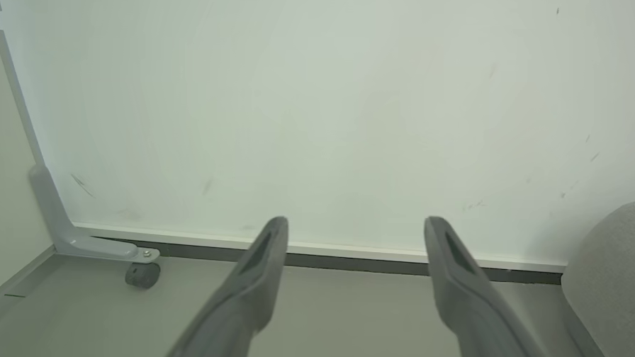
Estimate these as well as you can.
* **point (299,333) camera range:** 25.2in
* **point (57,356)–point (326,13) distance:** 28.6in
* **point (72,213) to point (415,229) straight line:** 29.2in
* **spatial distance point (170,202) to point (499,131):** 26.7in
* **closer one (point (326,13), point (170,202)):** Point (326,13)
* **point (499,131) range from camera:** 25.0in
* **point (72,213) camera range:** 30.2in
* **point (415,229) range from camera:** 28.9in
